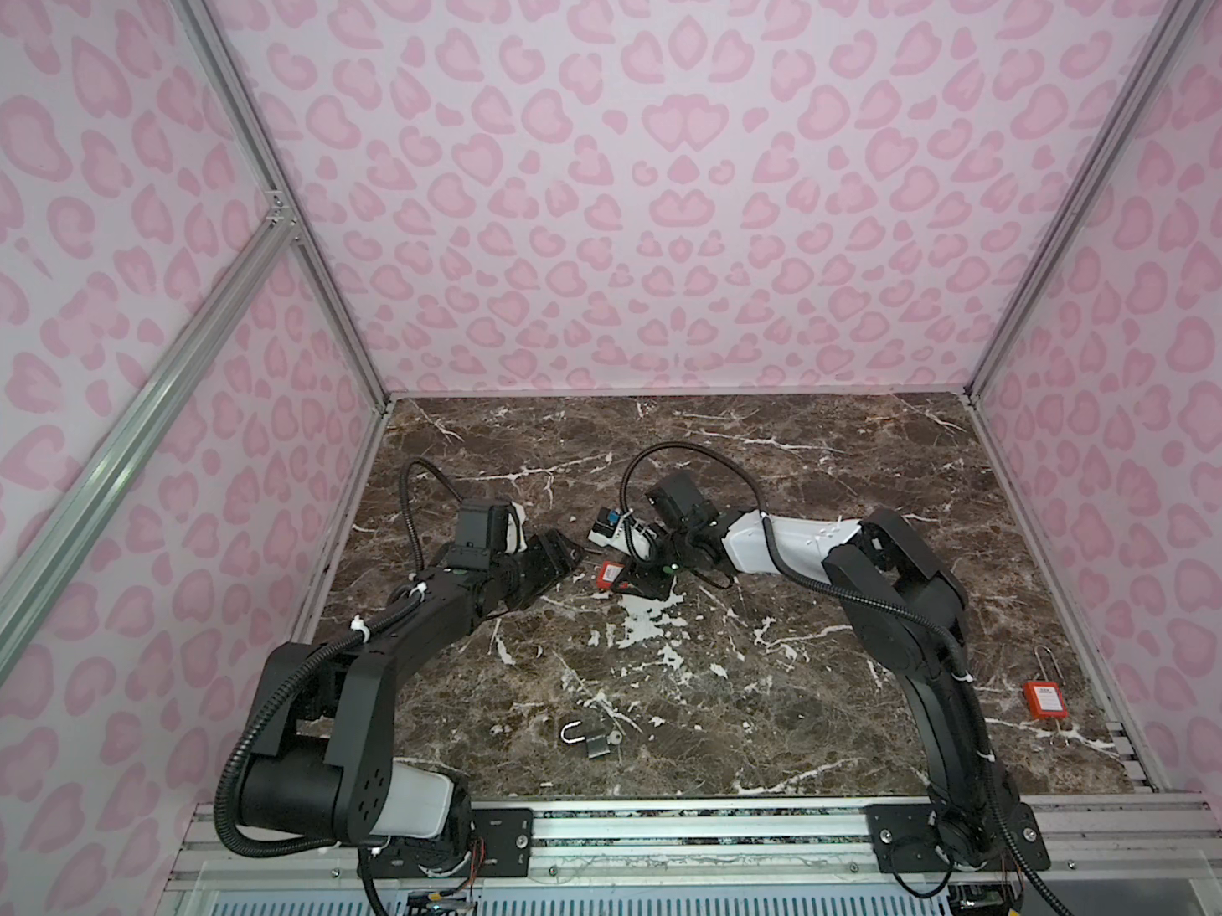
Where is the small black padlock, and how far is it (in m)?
(597, 746), 0.811 m
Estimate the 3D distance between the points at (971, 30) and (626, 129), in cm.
46.2
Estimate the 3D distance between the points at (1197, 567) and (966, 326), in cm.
53.5
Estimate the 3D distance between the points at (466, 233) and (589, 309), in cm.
24.0
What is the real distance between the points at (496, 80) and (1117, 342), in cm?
95.9
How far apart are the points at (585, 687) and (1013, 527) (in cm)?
73.8
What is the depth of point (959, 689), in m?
0.595
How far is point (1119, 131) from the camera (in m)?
0.857
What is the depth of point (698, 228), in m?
1.007
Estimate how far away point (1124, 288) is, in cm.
90.2
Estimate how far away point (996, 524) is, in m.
1.036
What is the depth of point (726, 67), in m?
0.835
